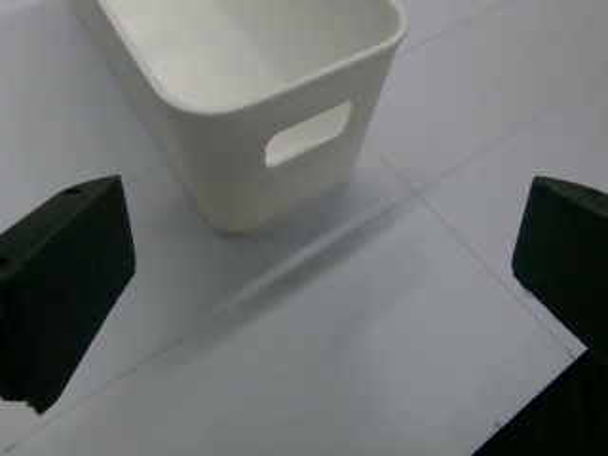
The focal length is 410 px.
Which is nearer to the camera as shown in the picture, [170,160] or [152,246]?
[152,246]

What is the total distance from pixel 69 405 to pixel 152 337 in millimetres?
41

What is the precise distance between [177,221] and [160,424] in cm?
9.6

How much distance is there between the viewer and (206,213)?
195 mm

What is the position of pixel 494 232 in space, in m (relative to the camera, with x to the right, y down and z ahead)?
(0.100, 0.002, 0.218)

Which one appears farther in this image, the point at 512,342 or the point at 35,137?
the point at 35,137

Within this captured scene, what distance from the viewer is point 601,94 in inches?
10.74

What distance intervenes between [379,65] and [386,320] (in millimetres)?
111

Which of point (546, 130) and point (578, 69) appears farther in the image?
point (578, 69)

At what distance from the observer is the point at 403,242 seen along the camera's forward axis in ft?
0.698

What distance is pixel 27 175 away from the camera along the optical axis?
0.221 meters

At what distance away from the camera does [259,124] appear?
139 mm

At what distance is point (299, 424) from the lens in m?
0.169

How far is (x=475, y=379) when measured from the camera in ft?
0.595

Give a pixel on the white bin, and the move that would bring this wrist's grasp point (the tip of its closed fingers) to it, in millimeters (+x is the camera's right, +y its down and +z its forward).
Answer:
(274, 105), offset (-12, -35, 26)

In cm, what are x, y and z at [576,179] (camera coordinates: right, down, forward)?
(15.7, -2.8, 23.8)

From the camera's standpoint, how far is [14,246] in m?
0.063

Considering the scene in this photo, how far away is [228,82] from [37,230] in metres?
0.214
